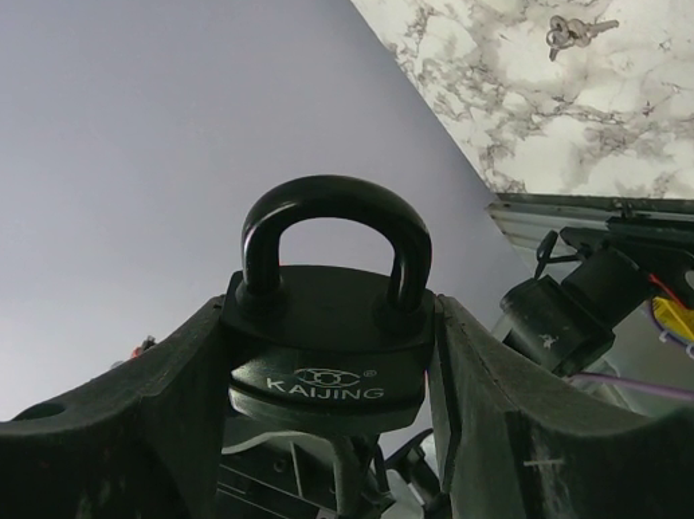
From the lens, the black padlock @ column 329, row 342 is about 12 centimetres away.
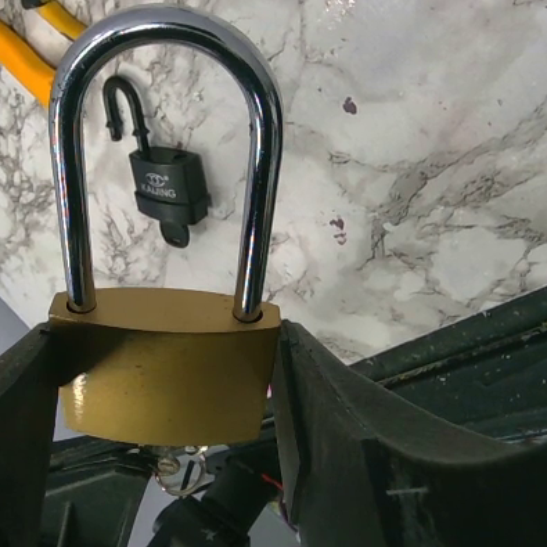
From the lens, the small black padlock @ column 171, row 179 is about 38 centimetres away.
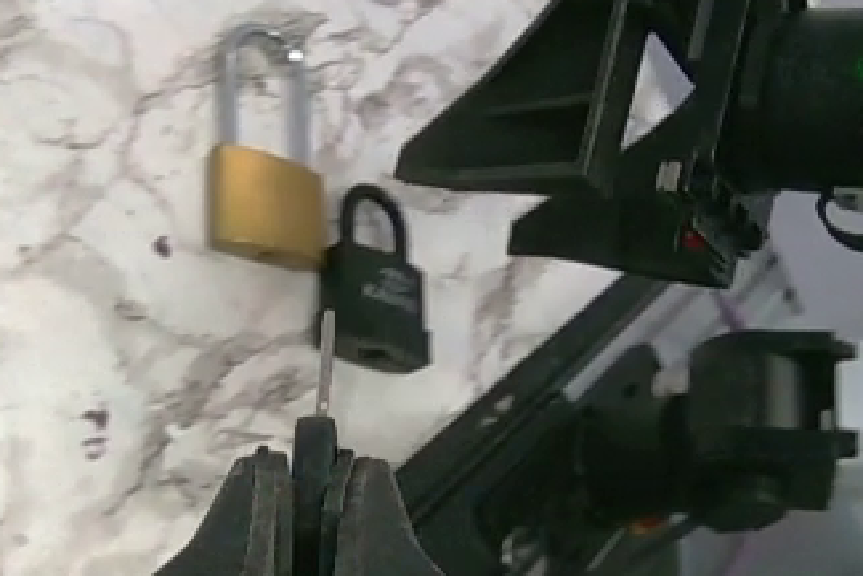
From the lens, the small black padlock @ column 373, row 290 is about 47 centimetres away.
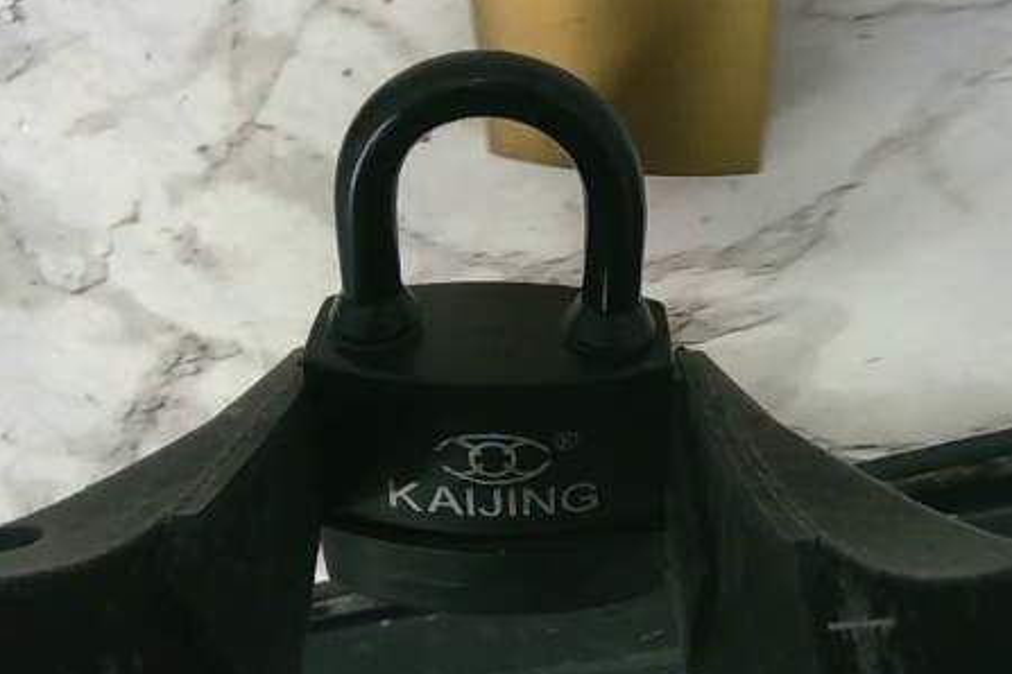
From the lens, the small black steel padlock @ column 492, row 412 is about 13 centimetres away.
